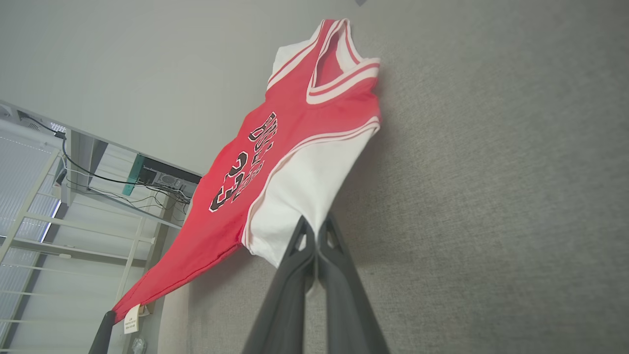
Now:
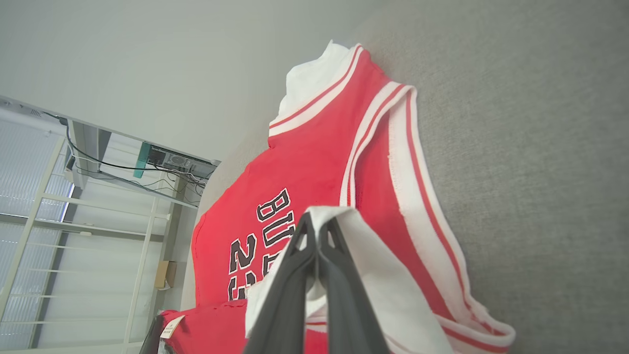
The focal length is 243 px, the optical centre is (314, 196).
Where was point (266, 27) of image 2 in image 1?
[258, 49]
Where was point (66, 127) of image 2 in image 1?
[62, 139]
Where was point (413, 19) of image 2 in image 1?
[363, 21]
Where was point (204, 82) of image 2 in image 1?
[201, 98]
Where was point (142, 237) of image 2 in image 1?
[124, 261]
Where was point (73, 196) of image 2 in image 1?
[57, 216]
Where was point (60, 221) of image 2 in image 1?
[39, 241]
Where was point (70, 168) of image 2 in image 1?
[59, 182]
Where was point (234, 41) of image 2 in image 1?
[230, 61]
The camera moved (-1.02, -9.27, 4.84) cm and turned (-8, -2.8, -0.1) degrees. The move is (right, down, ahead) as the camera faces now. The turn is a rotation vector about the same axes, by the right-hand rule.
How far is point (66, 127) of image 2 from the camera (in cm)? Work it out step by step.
Match in image 1: (62, 139)
Lens distortion: too large to triangulate
Depth ~ 88.9 cm
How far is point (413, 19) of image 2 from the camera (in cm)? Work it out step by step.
Match in image 1: (363, 21)
Lens distortion: small
Without the rotation = (363, 21) rotated by (8, 2.8, 0.1) degrees = (383, -39)
Disparity in y = -39 - 19 = -58 px
Pixels from centre = -39 - 196 = -235 px
Depth = (focal length * move down - pixels from centre * move ahead) / disparity = (243 * (-9.27) - (-235) * 4.84) / (-58) = (-2252.61 - (-1137.4)) / (-58) = -1115.21 / (-58) = 19.2 cm
